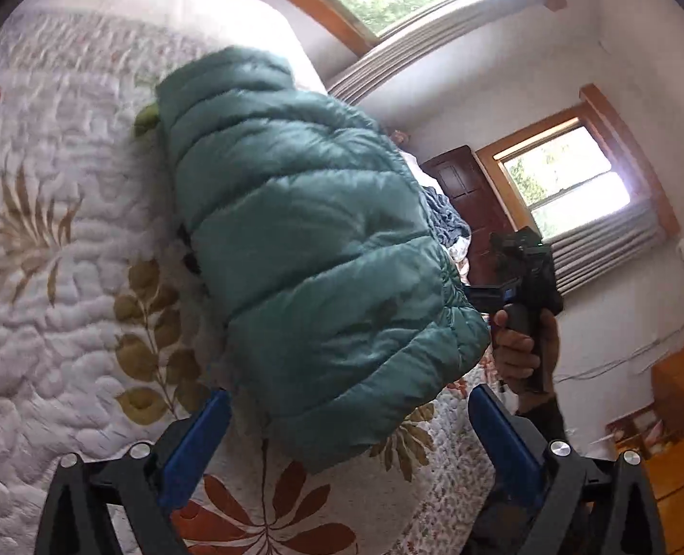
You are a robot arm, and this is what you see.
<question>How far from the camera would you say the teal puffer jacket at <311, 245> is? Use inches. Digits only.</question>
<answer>5.7</answer>
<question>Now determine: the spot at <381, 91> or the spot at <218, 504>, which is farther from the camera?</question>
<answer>spot at <381, 91></answer>
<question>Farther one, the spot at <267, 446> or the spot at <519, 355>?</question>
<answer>spot at <519, 355></answer>
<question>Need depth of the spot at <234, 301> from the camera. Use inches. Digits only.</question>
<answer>5.8</answer>
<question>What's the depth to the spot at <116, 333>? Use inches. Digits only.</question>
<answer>5.0</answer>
